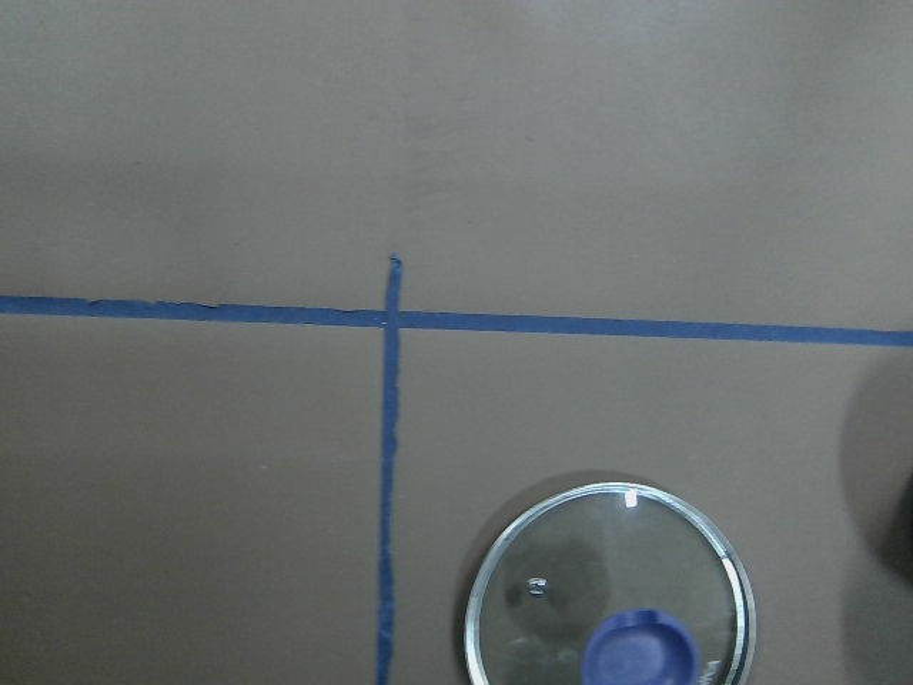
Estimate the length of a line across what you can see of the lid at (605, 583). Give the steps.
Actual size ≈ 16.9 cm
Edge pixels: (475, 583), (748, 583)
Apparent size = 748 − 475 = 273 px
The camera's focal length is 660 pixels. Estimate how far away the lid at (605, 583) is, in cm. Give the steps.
Distance = focal length × actual size / apparent size = 660 × 16.9 / 273 = 40.9 cm
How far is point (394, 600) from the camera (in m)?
0.385
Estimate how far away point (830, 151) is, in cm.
41.5
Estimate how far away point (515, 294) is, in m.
0.393
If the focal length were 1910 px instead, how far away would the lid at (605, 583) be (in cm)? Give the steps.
Distance = focal length × actual size / apparent size = 1910 × 16.9 / 273 = 118.2 cm
